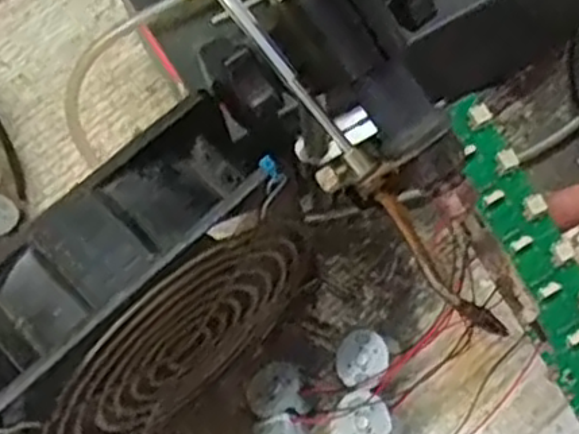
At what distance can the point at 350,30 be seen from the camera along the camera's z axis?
23.8 centimetres

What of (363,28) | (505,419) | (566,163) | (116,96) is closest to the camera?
(363,28)

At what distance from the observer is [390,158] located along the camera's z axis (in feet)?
0.823

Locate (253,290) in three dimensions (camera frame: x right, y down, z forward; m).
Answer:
(-0.013, 0.026, 0.304)

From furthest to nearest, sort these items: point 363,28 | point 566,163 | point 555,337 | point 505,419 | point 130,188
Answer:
point 566,163
point 505,419
point 555,337
point 130,188
point 363,28

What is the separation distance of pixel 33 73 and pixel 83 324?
224 millimetres

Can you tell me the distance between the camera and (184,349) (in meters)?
0.298

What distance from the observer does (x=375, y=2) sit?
0.779ft

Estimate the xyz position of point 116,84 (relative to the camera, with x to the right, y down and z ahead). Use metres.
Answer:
(-0.084, -0.065, 0.420)

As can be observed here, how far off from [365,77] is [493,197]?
87 mm

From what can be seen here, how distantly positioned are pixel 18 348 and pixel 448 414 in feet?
0.562

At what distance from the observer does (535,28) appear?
0.395 metres

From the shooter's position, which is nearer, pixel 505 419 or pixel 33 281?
pixel 33 281

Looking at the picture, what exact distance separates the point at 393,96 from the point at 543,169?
15.8cm

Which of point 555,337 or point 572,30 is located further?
point 572,30

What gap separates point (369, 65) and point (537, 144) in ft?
0.552

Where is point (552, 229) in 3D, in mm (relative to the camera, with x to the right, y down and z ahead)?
(98, 5, 304)

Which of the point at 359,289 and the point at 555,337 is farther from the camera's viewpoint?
the point at 359,289

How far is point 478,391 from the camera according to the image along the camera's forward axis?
13.30 inches

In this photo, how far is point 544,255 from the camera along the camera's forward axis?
0.993ft

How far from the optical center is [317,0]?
0.236 m

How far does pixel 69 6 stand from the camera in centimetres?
44.4

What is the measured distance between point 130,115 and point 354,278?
137 mm
